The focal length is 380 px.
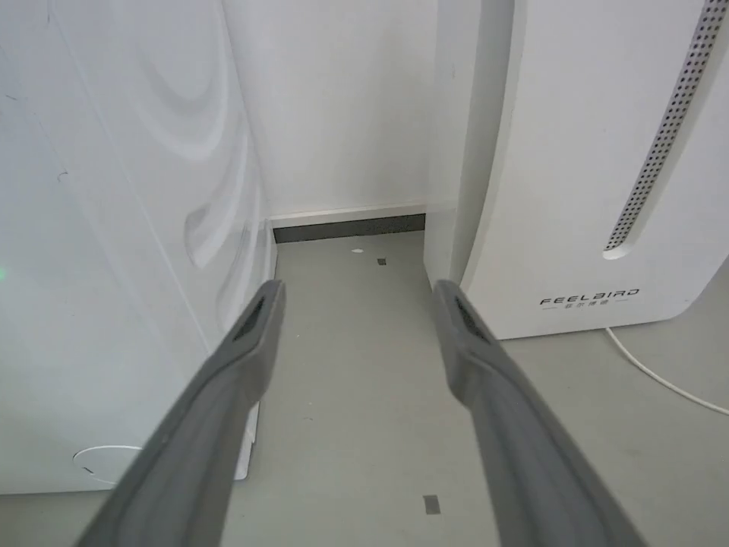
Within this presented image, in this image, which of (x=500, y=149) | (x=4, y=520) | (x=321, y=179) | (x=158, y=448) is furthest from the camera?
(x=321, y=179)

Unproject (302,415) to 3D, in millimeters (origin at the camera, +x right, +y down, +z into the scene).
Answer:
(-89, 202, 531)

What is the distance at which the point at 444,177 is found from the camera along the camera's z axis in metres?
0.51

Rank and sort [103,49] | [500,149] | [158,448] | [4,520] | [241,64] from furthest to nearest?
[241,64], [4,520], [500,149], [103,49], [158,448]

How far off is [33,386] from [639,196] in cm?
61.9

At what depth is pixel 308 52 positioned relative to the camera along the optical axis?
2.015 ft

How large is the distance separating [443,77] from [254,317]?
0.47 meters

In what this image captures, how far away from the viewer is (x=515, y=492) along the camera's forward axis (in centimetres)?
6.4

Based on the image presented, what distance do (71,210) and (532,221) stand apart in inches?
16.54

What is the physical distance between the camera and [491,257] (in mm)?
462

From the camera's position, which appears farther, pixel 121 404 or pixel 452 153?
pixel 452 153

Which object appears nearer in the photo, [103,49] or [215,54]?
[103,49]

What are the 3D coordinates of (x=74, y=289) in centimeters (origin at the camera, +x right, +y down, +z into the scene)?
(-18.4, 1.0, 22.7)

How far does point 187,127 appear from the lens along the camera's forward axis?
0.36 meters

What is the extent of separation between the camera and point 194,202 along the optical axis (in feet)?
1.18

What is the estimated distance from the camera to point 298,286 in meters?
0.74

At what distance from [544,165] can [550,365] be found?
0.33m

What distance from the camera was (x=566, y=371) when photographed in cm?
55.9

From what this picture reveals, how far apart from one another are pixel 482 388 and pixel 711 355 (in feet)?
2.30

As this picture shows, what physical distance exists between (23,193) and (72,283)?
63 mm

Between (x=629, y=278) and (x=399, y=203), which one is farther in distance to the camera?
(x=399, y=203)

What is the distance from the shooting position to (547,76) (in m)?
0.32

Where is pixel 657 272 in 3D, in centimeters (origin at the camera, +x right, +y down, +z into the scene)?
(39.8, -0.2, 50.8)
